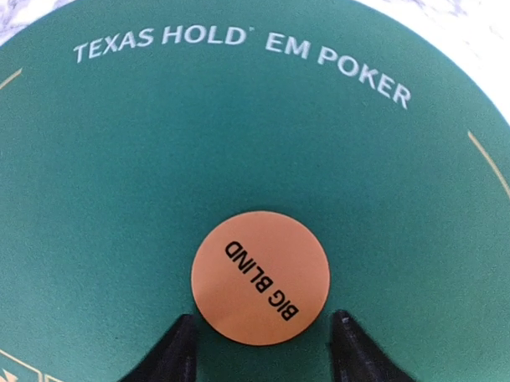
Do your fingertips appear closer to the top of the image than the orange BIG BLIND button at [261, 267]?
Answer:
No
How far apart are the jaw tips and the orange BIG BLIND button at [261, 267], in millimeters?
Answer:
About 22 millimeters
